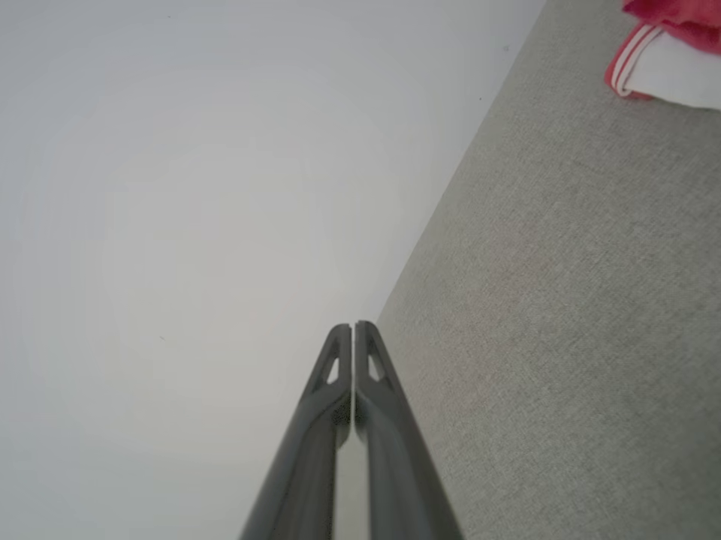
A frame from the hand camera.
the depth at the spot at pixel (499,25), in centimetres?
about 48.5 cm
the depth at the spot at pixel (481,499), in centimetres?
about 21.2 cm
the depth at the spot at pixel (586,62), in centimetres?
about 23.9 cm
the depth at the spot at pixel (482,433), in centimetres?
about 22.3 cm
